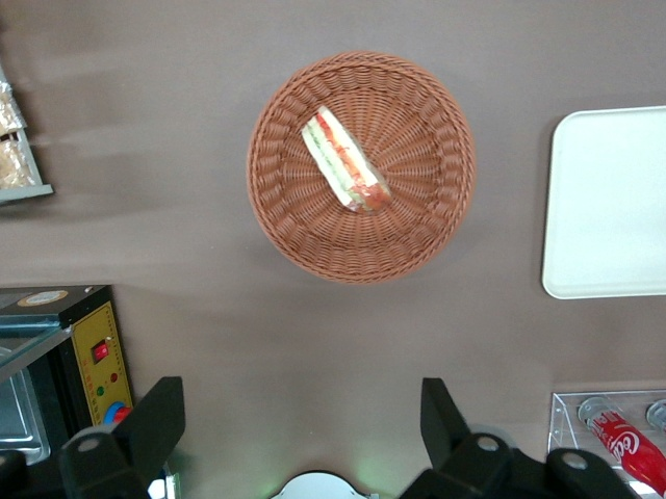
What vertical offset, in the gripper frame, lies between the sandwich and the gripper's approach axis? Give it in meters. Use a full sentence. The gripper's vertical error to the sandwich, expressed in its own frame, is 0.108 m up.
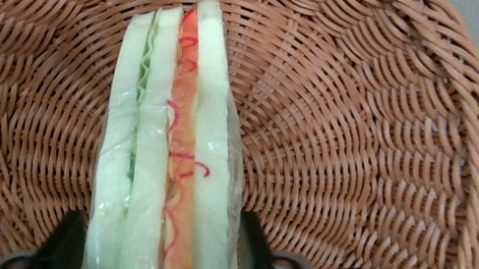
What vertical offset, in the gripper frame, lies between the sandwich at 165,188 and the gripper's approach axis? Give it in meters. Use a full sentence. The gripper's vertical error to the sandwich at 165,188, expressed in its own frame, is 0.028 m up.
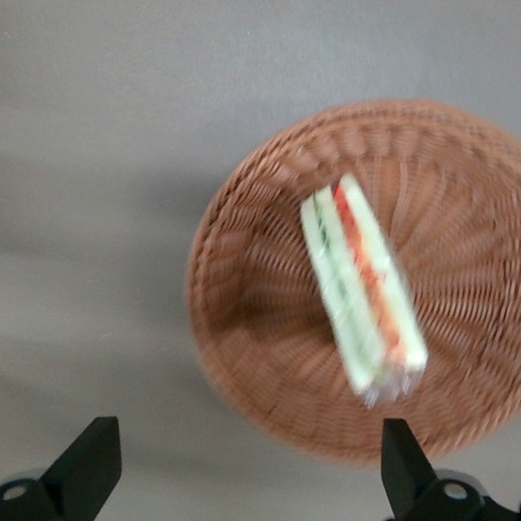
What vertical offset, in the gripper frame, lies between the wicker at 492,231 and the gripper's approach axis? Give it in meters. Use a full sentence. The gripper's vertical error to the wicker, expressed in its own frame, is 0.060 m up.
